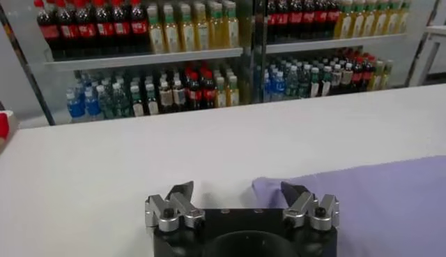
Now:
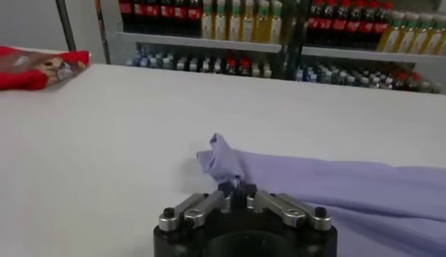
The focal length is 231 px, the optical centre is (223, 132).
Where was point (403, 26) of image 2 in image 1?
[352, 12]
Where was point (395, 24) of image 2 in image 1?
[346, 10]
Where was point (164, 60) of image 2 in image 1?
[113, 86]
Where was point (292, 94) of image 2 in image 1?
[313, 120]
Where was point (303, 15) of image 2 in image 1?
[261, 13]
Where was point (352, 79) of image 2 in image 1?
[317, 69]
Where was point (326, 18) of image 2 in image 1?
[282, 13]
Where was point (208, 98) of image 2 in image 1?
[214, 155]
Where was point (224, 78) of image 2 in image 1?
[219, 114]
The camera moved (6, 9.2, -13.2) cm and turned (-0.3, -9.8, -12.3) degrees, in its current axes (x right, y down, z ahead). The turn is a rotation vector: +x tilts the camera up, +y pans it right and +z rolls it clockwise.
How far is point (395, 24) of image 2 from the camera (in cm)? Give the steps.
Match in image 1: (346, 10)
Lens distortion: small
Without the rotation = (346, 10) rotated by (0.3, 9.8, 12.3) degrees = (431, 30)
Parallax in x = 431 - 395 = 36 px
Pixels from centre = 431 - 223 = 208 px
Depth = (focal length * move right - pixels from centre * move ahead) / parallax = (231 * 6 - 208 * (-13.2)) / 36 = (1386 - (-2745.6)) / 36 = 4131.6 / 36 = 114.8 cm
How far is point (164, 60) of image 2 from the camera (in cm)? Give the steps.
Match in image 1: (113, 86)
Lens distortion: small
Without the rotation = (113, 86) rotated by (0.3, 9.8, 12.3) degrees = (169, 70)
Parallax in y = 70 - 60 = 10 px
Pixels from centre = 70 - 132 = -62 px
Depth = (focal length * move down - pixels from centre * move ahead) / parallax = (231 * 9.2 - (-62) * (-13.2)) / 10 = (2125.2 - 818.4) / 10 = 1306.8 / 10 = 130.7 cm
